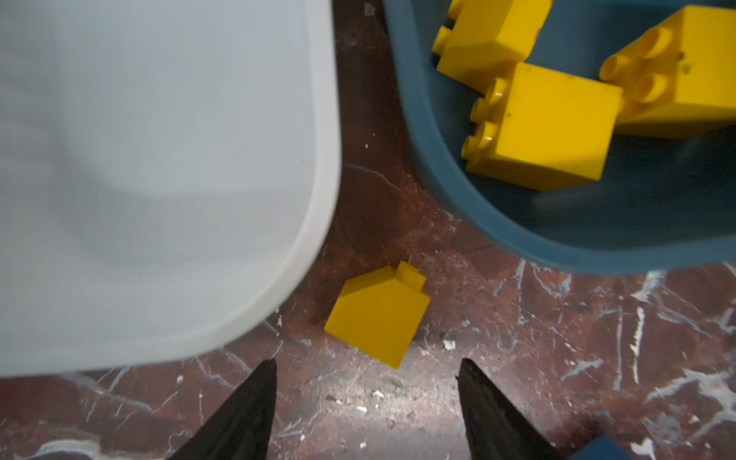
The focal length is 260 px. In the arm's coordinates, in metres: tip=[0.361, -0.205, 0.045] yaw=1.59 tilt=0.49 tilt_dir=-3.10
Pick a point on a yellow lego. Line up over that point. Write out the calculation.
Yellow lego: at (381, 302)
Going straight down, the gripper lands at: (365, 339)
Gap right in the picture ≈ 0.006 m
Gap up in the picture ≈ 0.025 m
Picture right, in the arm's axes = (cos(yaw), sin(yaw)) = (cos(1.59), sin(1.59)) = (-0.019, 1.000)
Picture up, in the arm's axes = (-sin(yaw), cos(yaw)) = (-1.000, -0.019)
Move = gap right · picture right + gap up · picture up = 0.006 · (-0.019, 1.000) + 0.025 · (-1.000, -0.019) = (-0.025, 0.006) m
New position = tip + move = (0.361, -0.205) + (-0.025, 0.006) = (0.336, -0.199) m
Length of the move = √((-0.025)² + 0.006²) = 0.026 m
Lined up before moving (within 0.02 m)? 0.026 ≥ 0.02, so no
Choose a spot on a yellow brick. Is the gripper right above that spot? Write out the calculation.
Yellow brick: at (542, 115)
Going straight down, the gripper lands at: (365, 339)
Gap right in the picture ≈ 0.064 m
Gap up in the picture ≈ 0.088 m
Picture right, in the arm's axes = (cos(yaw), sin(yaw)) = (cos(1.59), sin(1.59)) = (-0.019, 1.000)
Picture up, in the arm's axes = (-sin(yaw), cos(yaw)) = (-1.000, -0.019)
Move = gap right · picture right + gap up · picture up = 0.064 · (-0.019, 1.000) + 0.088 · (-1.000, -0.019) = (-0.089, 0.062) m
New position = tip + move = (0.361, -0.205) + (-0.089, 0.062) = (0.272, -0.143) m
Length of the move = √((-0.089)² + 0.062²) = 0.108 m
Lined up (within 0.02 m)? 0.108 ≥ 0.02, so no
